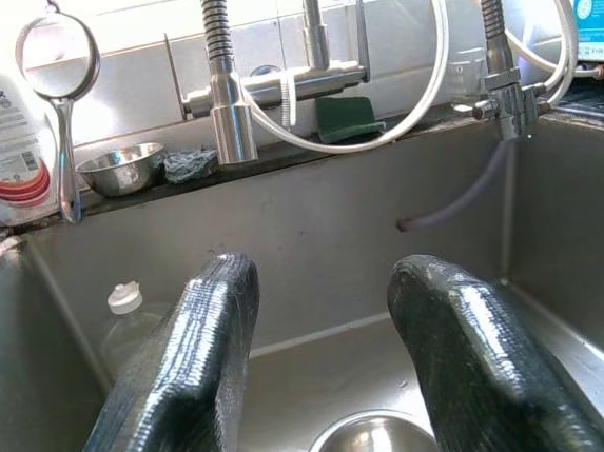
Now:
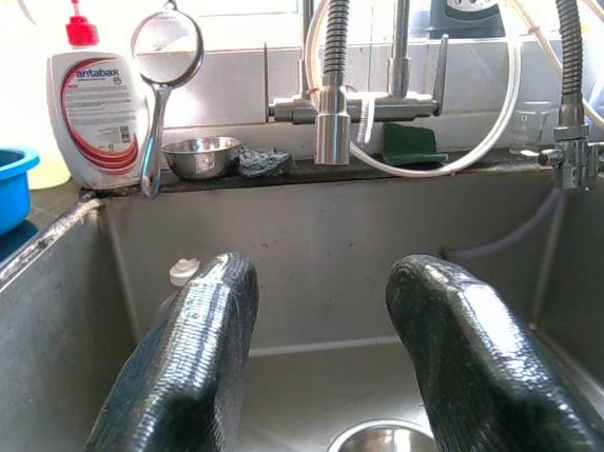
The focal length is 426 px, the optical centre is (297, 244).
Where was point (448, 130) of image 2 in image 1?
[386, 93]
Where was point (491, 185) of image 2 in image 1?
[436, 146]
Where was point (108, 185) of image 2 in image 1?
[24, 219]
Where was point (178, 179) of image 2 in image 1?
[102, 199]
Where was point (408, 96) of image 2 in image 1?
[331, 66]
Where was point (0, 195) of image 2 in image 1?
out of view
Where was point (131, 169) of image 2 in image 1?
[46, 197]
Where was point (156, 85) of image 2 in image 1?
[55, 101]
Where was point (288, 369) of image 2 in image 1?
[261, 373]
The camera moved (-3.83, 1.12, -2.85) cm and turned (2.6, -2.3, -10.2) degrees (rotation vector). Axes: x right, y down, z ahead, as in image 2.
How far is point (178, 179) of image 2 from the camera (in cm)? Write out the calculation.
Match in image 1: (102, 199)
Lens distortion: small
Without the rotation = (102, 199) rotated by (-2.6, 2.3, 10.2) degrees = (132, 187)
Parallax in x = 132 - 178 = -46 px
Pixels from centre = 132 - 297 = -165 px
Depth = (focal length * move right - pixels from centre * move ahead) / parallax = (426 * (-3.83) - (-165) * (-2.85)) / (-46) = (-1631.58 - 470.25) / (-46) = -2101.83 / (-46) = 45.7 cm
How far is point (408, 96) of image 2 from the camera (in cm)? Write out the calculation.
Match in image 1: (331, 66)
Lens distortion: small
Without the rotation = (331, 66) rotated by (-2.6, 2.3, 10.2) degrees = (376, 97)
Parallax in x = 376 - 408 = -32 px
Pixels from centre = 376 - 297 = 79 px
Depth = (focal length * move right - pixels from centre * move ahead) / parallax = (426 * (-3.83) - 79 * (-2.85)) / (-32) = (-1631.58 - (-225.15)) / (-32) = -1406.43 / (-32) = 44.0 cm
